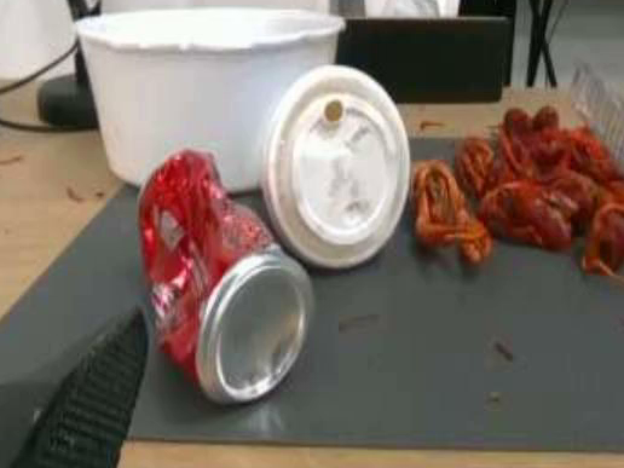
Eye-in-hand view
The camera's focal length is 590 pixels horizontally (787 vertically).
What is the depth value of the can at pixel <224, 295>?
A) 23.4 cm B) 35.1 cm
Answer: A
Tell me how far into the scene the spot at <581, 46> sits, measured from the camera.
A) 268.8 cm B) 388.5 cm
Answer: A
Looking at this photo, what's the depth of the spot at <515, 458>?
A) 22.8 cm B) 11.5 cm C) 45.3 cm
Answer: A
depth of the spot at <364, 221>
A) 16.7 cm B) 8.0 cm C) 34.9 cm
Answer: C
